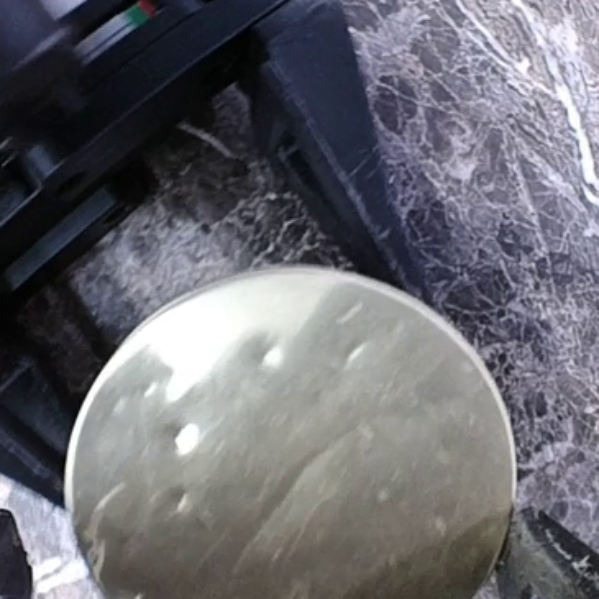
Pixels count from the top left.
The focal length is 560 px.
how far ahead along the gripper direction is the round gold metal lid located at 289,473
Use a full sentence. In the pointing direction, the distance still to close between the jaws and the round gold metal lid located at 289,473 is 0.6 centimetres.
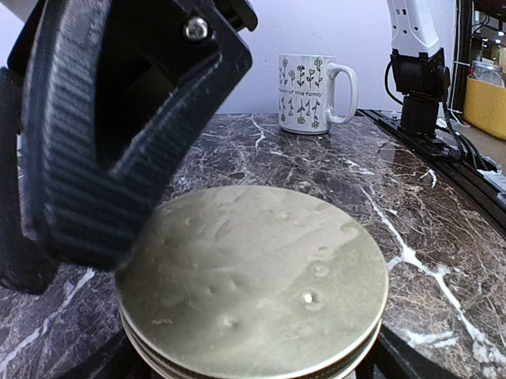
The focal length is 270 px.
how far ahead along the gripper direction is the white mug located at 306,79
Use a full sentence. In the pointing direction, the distance still to close between the jaws and the white mug located at 306,79 is 31.9 centimetres.
